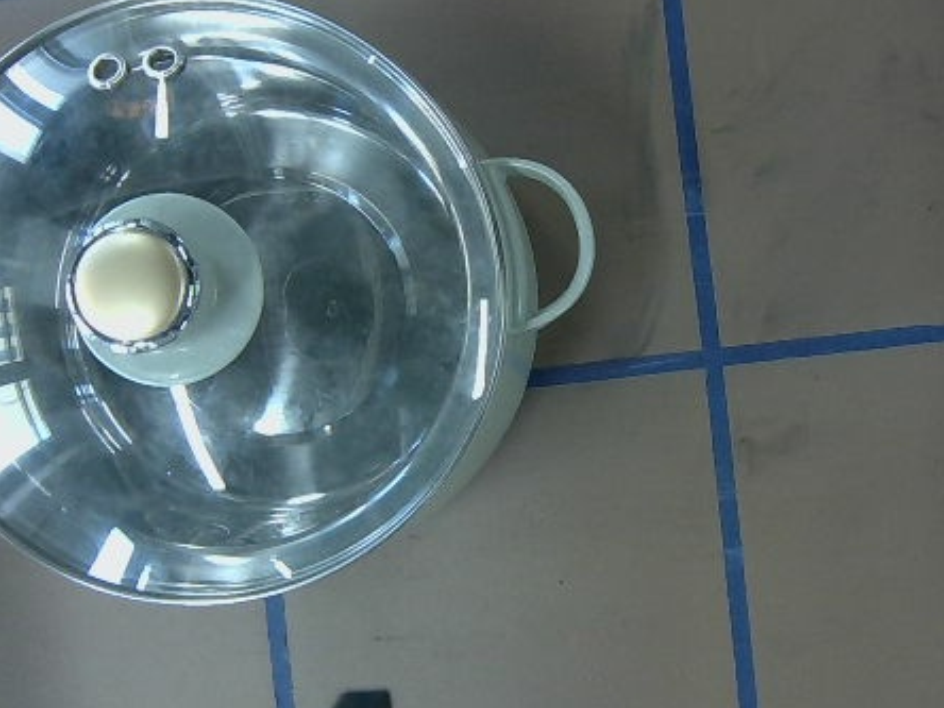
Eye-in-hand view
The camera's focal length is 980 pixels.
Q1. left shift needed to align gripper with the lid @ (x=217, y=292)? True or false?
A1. True.

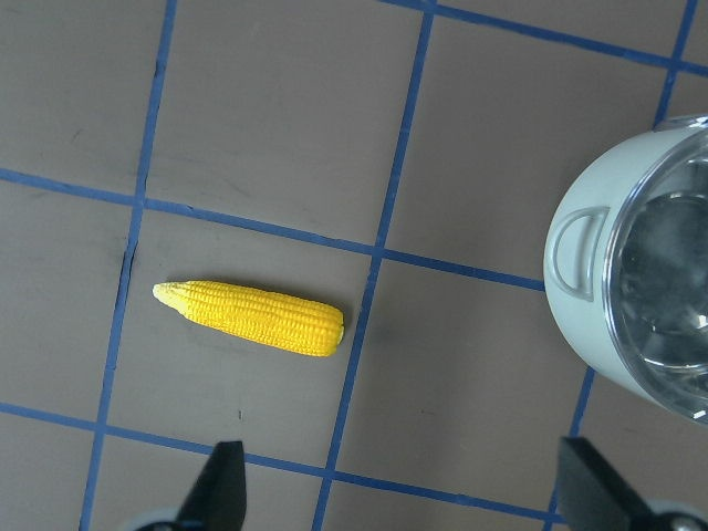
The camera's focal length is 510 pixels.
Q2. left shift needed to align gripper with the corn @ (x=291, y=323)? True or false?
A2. True.

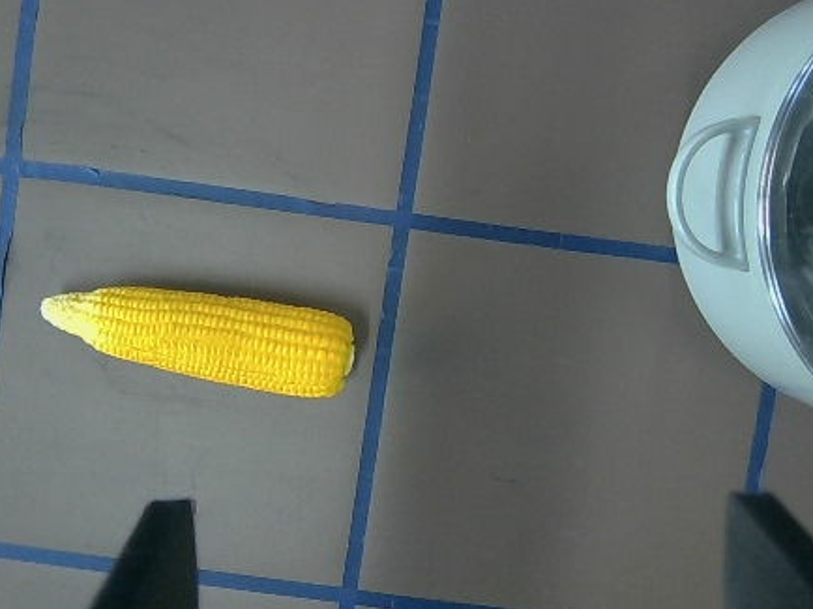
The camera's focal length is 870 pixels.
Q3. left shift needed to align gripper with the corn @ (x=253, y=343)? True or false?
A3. True.

